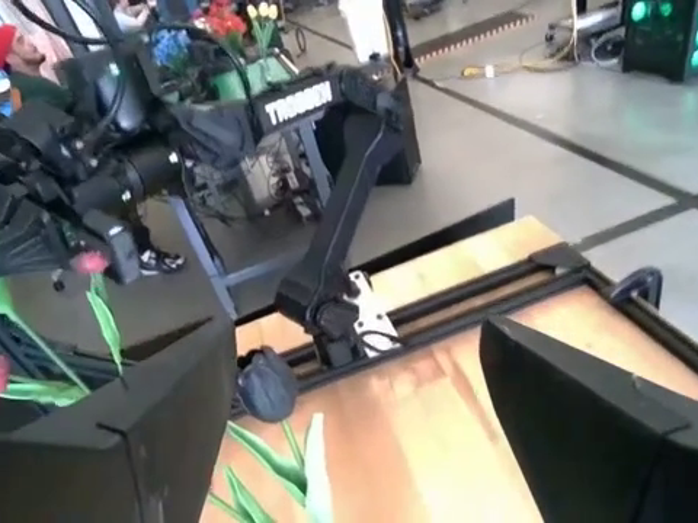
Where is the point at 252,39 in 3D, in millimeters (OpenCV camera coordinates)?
(-434, -993, 2068)

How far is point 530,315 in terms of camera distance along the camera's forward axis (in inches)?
27.14

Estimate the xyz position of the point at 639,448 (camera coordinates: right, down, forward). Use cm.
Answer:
(3.8, 2.5, 6.5)

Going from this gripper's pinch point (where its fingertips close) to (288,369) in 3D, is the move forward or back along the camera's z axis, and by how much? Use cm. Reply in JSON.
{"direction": "forward", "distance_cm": 17.8}

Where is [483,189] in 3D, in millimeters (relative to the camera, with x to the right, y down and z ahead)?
(720, -389, 2604)

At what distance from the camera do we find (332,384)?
68.1 centimetres

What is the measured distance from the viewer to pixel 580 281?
27.70 inches

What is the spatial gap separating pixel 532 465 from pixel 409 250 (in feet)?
2.67

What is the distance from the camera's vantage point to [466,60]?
4367 millimetres

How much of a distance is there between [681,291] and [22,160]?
6.514 feet

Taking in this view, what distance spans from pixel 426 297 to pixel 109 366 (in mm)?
464

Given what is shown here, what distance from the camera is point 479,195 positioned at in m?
2.58

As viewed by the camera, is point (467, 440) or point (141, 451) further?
point (467, 440)

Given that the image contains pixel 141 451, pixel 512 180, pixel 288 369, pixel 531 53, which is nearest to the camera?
pixel 141 451

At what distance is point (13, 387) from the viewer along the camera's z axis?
1.431 ft

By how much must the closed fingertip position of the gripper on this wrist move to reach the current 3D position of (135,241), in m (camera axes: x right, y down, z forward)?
(-0.163, -0.032, 0.234)

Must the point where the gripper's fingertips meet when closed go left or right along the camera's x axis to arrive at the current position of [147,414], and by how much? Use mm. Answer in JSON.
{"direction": "left", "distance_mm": 29}

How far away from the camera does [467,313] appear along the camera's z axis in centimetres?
70.7

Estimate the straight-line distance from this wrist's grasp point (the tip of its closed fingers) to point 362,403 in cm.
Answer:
56.3

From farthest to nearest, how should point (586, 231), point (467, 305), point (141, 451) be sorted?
point (586, 231) > point (467, 305) > point (141, 451)

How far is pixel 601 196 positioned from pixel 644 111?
0.93 m

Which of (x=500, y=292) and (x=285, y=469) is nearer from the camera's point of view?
(x=285, y=469)

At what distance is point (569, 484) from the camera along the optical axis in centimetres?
7.9

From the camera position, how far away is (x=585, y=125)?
9.438 ft

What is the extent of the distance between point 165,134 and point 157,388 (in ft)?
1.27

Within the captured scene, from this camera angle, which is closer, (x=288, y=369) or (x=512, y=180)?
(x=288, y=369)

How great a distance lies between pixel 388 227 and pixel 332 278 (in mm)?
1948
